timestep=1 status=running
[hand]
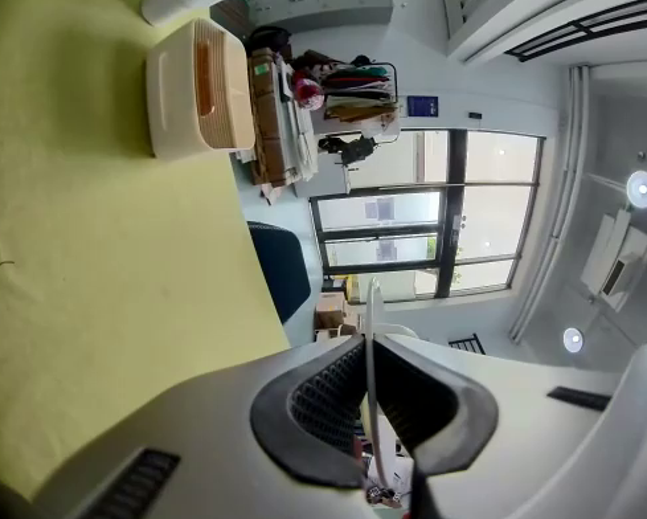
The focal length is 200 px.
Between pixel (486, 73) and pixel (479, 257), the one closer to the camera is pixel (486, 73).
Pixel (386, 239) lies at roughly 3.6 m from the camera.
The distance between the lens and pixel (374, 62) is 1.7 m.
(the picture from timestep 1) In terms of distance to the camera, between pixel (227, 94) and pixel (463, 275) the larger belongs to pixel (463, 275).
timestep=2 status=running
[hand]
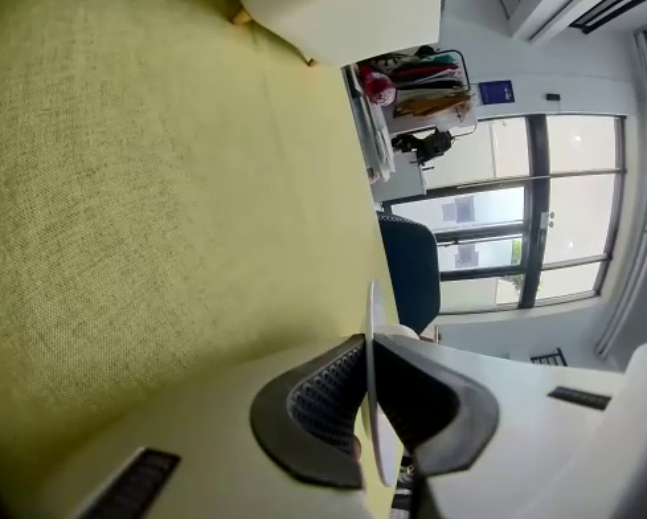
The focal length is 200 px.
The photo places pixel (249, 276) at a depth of 0.1 m.
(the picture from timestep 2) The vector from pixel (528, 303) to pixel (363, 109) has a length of 4.5 m.
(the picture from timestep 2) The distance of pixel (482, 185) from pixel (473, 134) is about 0.8 m.
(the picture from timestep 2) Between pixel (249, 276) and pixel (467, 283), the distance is 4.0 m.
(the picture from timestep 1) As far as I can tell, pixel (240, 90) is 0.3 m from the camera.
